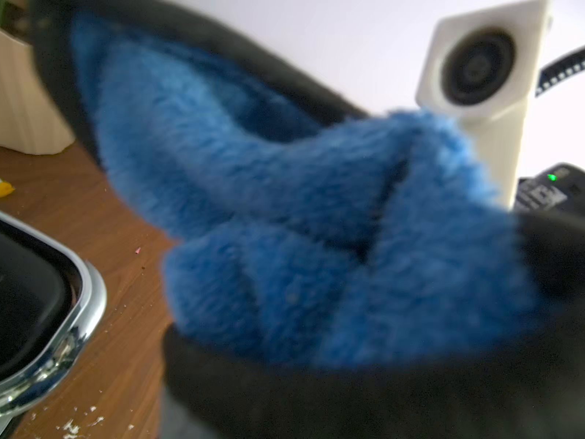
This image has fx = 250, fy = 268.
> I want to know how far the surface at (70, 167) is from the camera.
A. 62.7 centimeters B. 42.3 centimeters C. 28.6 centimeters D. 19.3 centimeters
B
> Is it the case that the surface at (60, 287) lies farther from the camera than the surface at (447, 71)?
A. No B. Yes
B
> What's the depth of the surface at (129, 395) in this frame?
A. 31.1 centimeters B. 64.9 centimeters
A
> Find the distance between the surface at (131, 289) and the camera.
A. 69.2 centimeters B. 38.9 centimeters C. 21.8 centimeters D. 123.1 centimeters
B
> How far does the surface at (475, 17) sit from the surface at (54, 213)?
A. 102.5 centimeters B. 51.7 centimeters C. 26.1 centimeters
B
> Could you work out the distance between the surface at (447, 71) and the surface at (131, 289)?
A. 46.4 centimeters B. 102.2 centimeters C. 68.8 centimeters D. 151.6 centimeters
A
